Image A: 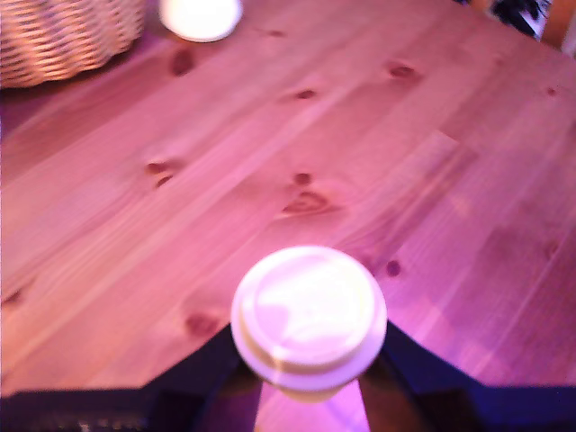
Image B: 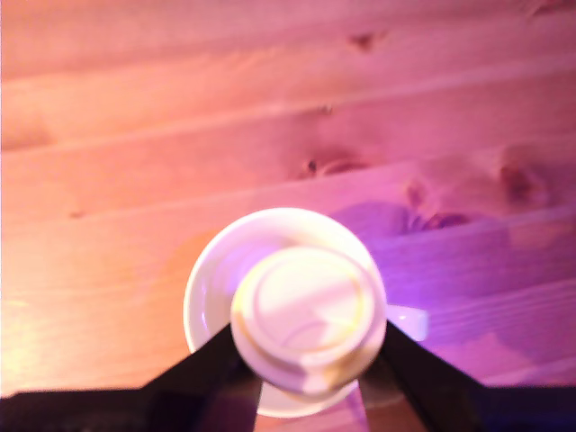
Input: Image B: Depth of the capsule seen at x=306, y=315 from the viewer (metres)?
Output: The capsule seen at x=306, y=315 sits about 0.085 m away.
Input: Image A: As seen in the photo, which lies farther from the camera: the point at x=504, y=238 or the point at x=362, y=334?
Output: The point at x=504, y=238 is further.
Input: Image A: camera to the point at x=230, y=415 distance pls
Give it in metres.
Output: About 0.091 m.
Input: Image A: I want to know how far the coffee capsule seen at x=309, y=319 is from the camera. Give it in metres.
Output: Close to 0.084 m.
